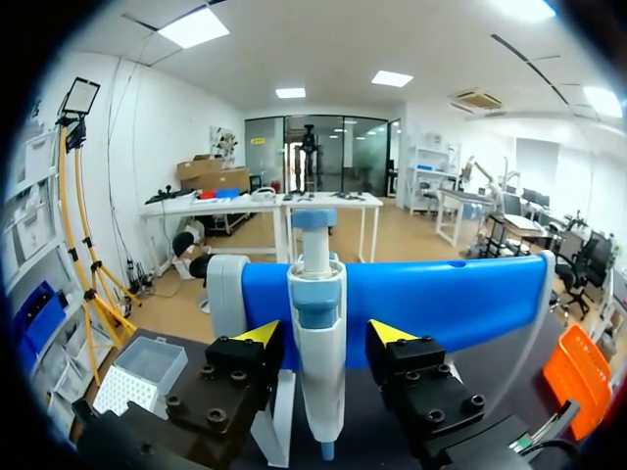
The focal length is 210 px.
(1) From where this photo was taken, how far away is the surface at column 256, row 184?
Solution: Around 4.03 metres.
(2) What is the direct line distance between the surface at column 381, row 230 and the surface at column 329, row 232?
Solution: Around 0.81 metres.
(3) Please report the distance between the lens and the surface at column 268, row 141.
Solution: Around 5.07 metres.
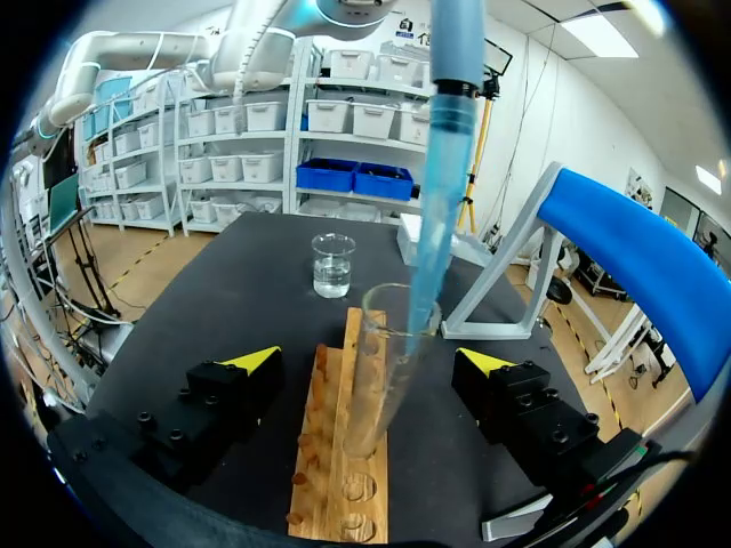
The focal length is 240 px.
(4) From where this photo was taken, how far away is the rack at column 331, row 468?
Solution: Around 0.11 metres.
(5) What is the direct line distance between the surface at column 455, row 450 and the rack at column 331, row 468?
Solution: Around 0.15 metres.
(6) Please report the distance between the lens and the surface at column 318, row 80.
Solution: Around 1.26 metres.
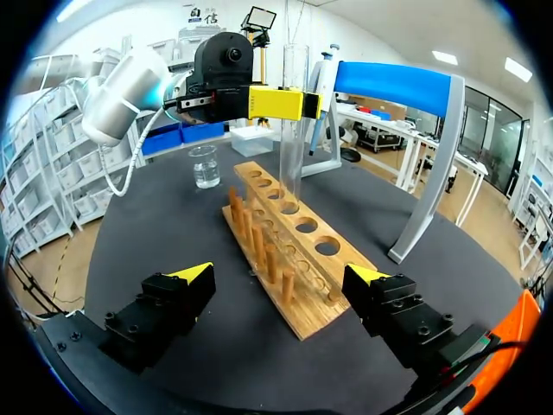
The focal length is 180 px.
(7) From where this photo was taken, how far away is the surface at column 257, row 105?
Solution: Around 0.12 metres.
(8) What is the direct line distance between the surface at column 378, row 286 and the surface at column 269, row 252?
Solution: Around 0.10 metres.
(9) Please report the distance between the lens and the surface at column 182, row 137.
Solution: Around 1.47 metres.
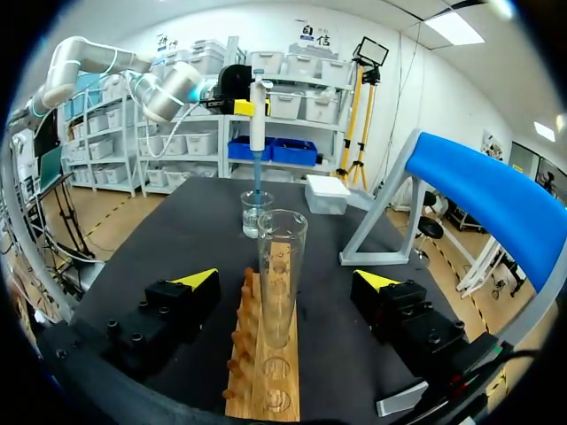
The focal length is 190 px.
(10) From where this photo was taken, how far away is the white box at column 328, row 195?
Solution: Around 0.47 metres.
(11) What is the direct line distance between the surface at column 293, row 141 and the white box at column 328, row 195?
Solution: Around 1.81 metres.
(12) Please report the distance between the lens and the surface at column 429, row 219.
Solution: Around 1.41 metres.
